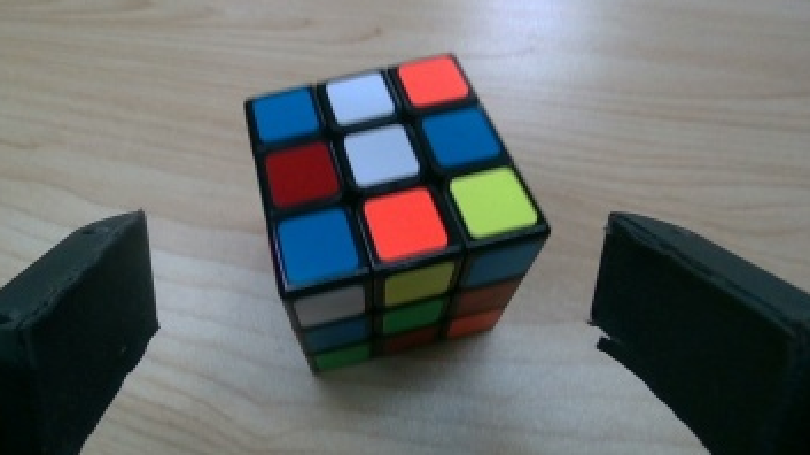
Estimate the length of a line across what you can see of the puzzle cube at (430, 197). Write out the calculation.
True size: about 5.4 cm
Edges: (269, 238), (519, 175)
Apparent size = sqrt((519 - 269)^2 + (238 - 175)^2) = 258 px
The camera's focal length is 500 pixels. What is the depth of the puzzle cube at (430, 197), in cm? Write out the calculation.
Distance from the camera = focal length * true size / apparent size = 500 * 5.4 / 258 = 10.5 cm
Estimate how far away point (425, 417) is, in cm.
13.5
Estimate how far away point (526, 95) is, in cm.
19.6
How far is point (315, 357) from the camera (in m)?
0.129
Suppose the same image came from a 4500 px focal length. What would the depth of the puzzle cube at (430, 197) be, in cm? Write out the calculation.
Distance from the camera = focal length * true size / apparent size = 4500 * 5.4 / 258 = 94.2 cm
